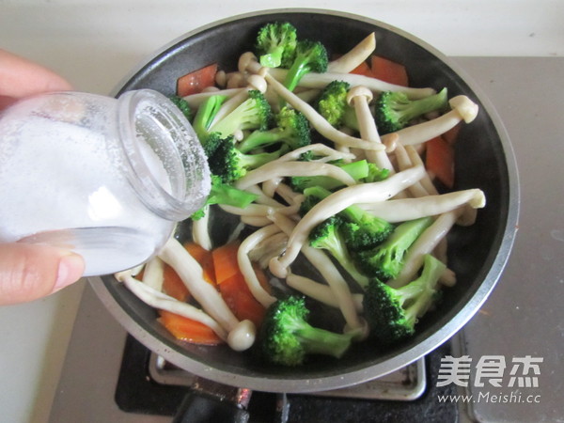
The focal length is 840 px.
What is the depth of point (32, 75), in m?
0.509
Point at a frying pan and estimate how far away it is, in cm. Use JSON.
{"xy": [463, 250], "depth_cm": 50.2}
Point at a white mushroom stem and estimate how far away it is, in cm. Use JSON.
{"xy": [352, 81], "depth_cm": 54.7}
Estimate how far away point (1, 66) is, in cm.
50.8
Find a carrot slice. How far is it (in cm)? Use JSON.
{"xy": [188, 329], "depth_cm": 48.6}
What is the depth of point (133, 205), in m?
0.423
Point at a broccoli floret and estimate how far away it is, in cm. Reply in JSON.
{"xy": [297, 335], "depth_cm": 47.0}
